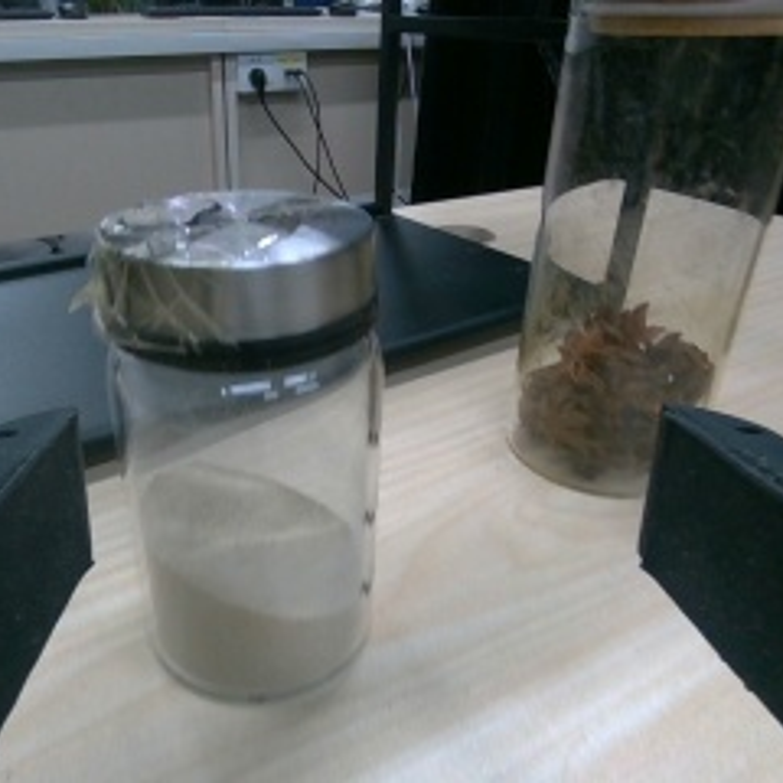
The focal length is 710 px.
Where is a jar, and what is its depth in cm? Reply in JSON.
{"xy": [236, 285], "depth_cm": 11.7}
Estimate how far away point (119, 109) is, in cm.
148.7
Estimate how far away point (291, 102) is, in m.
1.646
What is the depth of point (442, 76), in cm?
143.0
